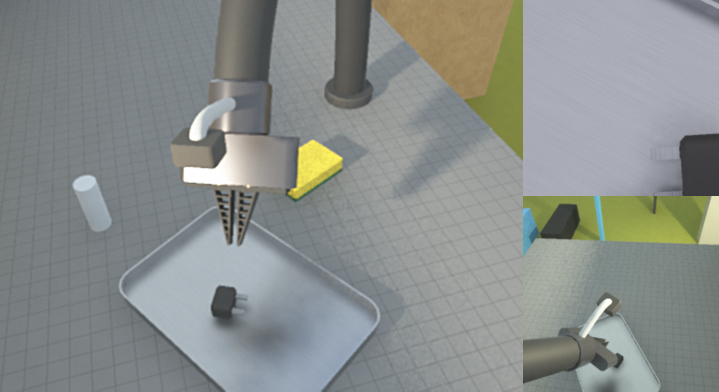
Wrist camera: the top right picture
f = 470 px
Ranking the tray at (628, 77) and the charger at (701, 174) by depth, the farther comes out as the tray.
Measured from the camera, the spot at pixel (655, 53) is 26.0 cm away.
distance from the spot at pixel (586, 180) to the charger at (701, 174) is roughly 6.6 cm
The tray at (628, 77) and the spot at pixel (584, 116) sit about 3.3 cm from each other.
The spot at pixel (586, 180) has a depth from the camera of 25.8 cm.
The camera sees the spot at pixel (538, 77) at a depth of 26.8 cm.
